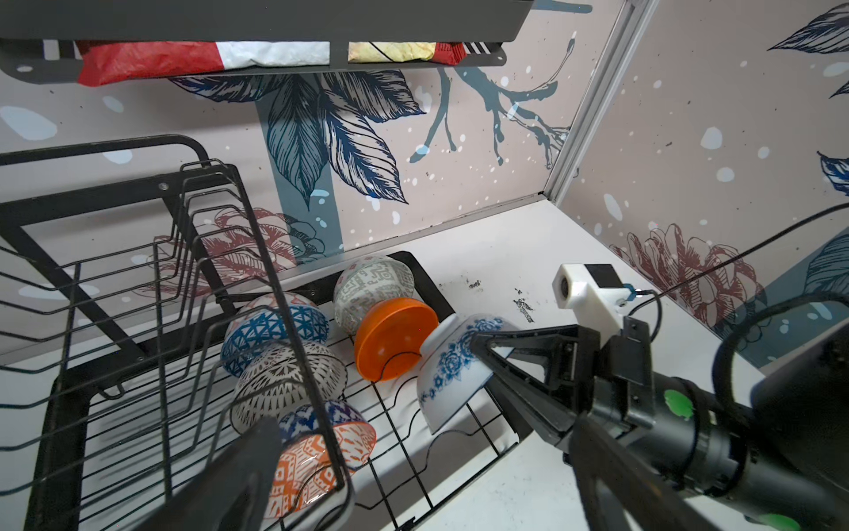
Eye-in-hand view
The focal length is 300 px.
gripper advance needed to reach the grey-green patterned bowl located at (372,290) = 32.5 centimetres
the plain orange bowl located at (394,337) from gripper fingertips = 29.8 centimetres
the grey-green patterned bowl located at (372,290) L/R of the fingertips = left
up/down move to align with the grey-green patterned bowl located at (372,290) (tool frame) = down by 15.7 centimetres
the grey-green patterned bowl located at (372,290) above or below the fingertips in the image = above
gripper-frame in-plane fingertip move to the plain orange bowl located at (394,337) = left by 3.6 centimetres and down by 17.2 centimetres
